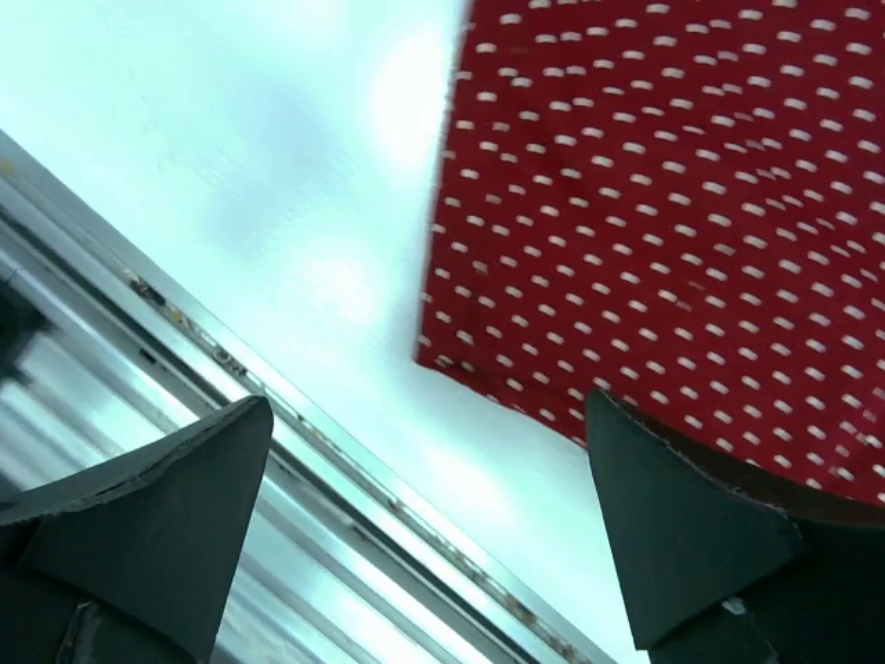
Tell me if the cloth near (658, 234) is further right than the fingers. Yes
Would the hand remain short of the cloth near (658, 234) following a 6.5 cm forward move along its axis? Yes
